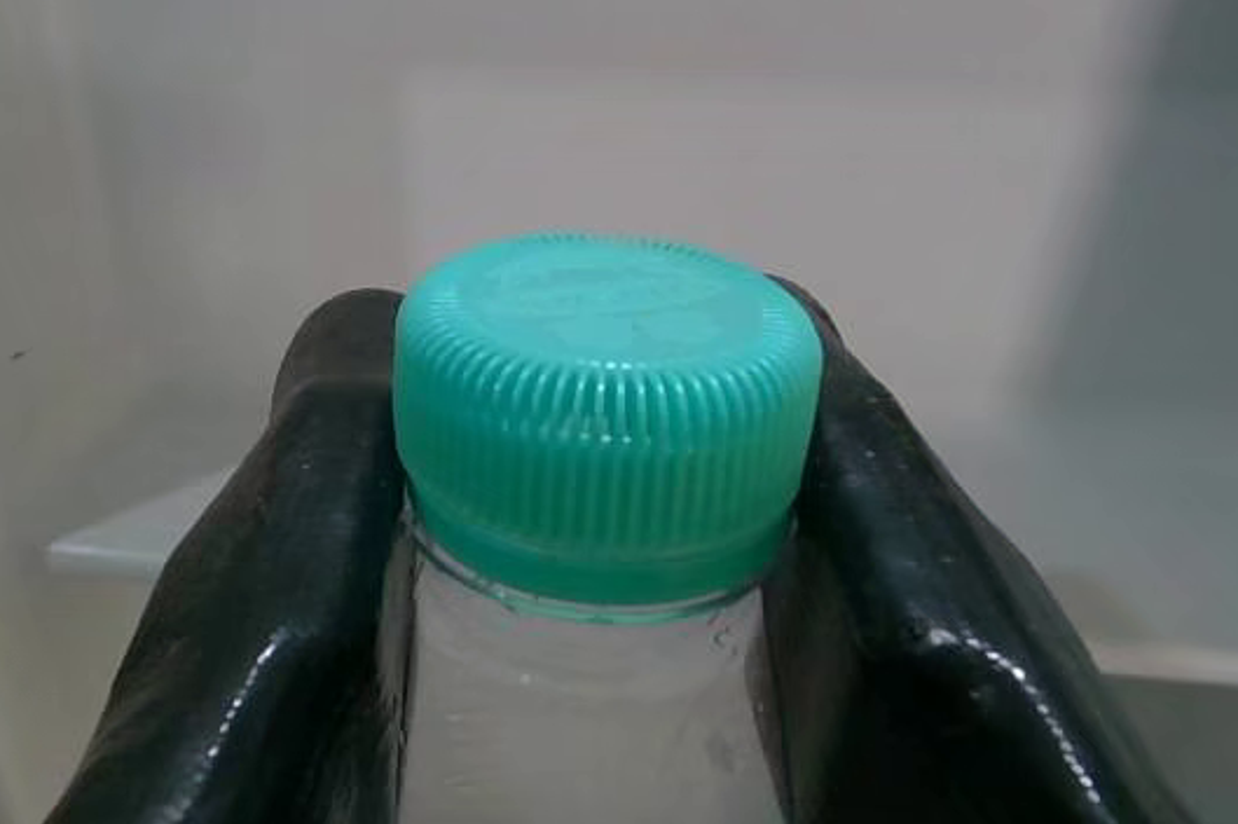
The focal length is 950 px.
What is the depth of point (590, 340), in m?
0.062
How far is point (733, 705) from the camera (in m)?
0.070
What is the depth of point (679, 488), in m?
0.060
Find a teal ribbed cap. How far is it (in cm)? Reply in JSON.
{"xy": [607, 394], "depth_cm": 5.9}
